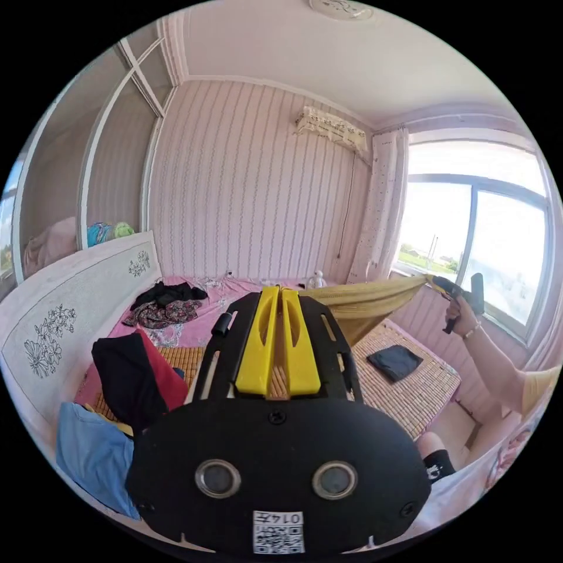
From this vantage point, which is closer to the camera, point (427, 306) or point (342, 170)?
point (427, 306)

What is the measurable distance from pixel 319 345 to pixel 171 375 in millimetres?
706

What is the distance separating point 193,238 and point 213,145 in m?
1.061

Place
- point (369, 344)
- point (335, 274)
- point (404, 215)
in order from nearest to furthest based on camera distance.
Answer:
point (369, 344) < point (404, 215) < point (335, 274)

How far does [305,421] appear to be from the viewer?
0.145ft

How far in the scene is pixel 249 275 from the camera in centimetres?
202.5

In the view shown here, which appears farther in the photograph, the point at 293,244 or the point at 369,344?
the point at 293,244

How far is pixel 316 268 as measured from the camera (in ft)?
7.481

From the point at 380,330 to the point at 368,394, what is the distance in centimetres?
72.6

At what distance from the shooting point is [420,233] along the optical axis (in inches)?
62.31

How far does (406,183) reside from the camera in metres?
1.497

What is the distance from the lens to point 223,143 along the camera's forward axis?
128.8cm

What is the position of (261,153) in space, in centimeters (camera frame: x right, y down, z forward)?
(-25.0, -145.5, 146.5)

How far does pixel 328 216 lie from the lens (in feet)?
6.649

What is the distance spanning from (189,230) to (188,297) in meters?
0.800

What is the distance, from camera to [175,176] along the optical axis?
4.170 feet

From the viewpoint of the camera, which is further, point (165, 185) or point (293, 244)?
point (293, 244)

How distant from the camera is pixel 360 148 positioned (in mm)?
1619

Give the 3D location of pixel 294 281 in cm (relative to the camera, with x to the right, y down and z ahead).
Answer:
(12.1, -6.5, 208.7)

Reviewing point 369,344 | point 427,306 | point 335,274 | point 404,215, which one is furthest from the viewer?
point 335,274

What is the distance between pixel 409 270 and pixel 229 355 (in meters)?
2.316

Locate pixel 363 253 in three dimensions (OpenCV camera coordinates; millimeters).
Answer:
(1144, -480, 2200)

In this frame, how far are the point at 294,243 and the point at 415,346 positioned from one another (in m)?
1.717
